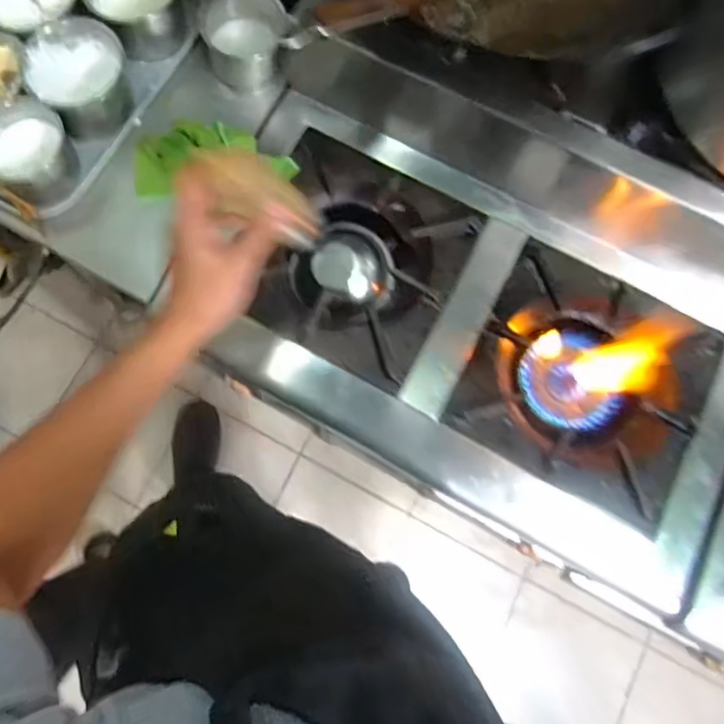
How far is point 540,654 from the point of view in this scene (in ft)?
5.05

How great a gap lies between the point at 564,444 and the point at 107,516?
1.01 meters

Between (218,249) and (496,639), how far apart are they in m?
1.39

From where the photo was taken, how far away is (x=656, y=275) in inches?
34.91

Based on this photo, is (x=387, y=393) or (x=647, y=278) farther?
(x=647, y=278)

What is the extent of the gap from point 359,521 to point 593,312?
917 mm

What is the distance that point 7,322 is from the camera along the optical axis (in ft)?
4.66

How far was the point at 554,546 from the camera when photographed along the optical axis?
811 mm

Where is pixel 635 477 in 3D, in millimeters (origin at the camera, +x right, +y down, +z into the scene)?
(333, 135, 808)

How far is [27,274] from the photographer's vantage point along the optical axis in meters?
1.45

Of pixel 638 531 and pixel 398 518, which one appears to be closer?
pixel 638 531

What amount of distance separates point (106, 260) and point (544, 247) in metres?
0.64

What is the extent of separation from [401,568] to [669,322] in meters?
0.93

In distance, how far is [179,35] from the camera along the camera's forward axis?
789 mm

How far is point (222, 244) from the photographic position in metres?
0.45

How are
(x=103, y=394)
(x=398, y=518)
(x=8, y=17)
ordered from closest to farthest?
(x=103, y=394)
(x=8, y=17)
(x=398, y=518)

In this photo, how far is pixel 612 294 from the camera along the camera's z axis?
839 millimetres

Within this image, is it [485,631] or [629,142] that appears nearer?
[629,142]

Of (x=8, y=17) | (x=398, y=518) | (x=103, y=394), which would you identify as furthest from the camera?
(x=398, y=518)

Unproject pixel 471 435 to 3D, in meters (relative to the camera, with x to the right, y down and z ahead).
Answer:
(0.132, 0.087, 0.789)

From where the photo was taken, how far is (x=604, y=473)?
814 mm

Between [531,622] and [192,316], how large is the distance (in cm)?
137.5

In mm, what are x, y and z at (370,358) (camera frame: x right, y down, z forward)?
(5, -12, 821)
